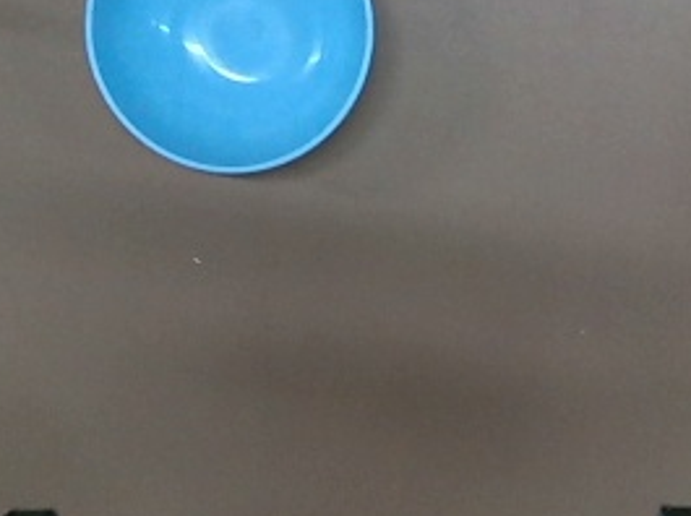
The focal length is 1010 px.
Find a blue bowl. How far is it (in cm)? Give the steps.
Position in the image: (228, 3)
Edges: (87, 28), (371, 28)
Apparent span = 371 − 87 = 284 px
True span ≈ 13.4 cm
Distance from the camera = focal length × true span / apparent span = 1010 × 13.4 / 284 = 47.7 cm
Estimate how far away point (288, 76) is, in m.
0.515
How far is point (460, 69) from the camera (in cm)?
52.5
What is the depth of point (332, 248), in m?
0.535
